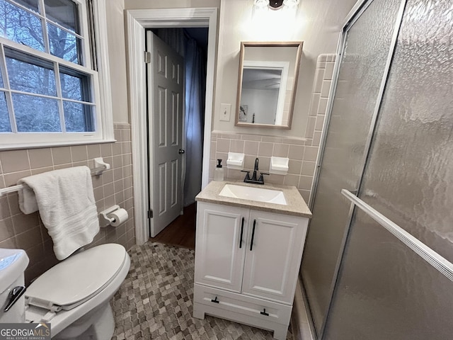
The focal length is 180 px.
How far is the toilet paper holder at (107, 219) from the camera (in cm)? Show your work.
Opposite edges: (99, 218), (119, 207)
Physical size ≈ 18.2 cm
Size in pixels = √((119 − 99)² + (218 − 207)²) = 23 px
Distance from the camera = focal length × physical size / size in pixels = 180 × 18.2 / 23 = 142.4 cm
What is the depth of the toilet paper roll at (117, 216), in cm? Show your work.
Opposite edges: (109, 223), (128, 214)
Physical size ≈ 16.4 cm
Size in pixels = √((128 − 109)² + (223 − 214)²) = 21 px
Distance from the camera = focal length × physical size / size in pixels = 180 × 16.4 / 21 = 140.6 cm
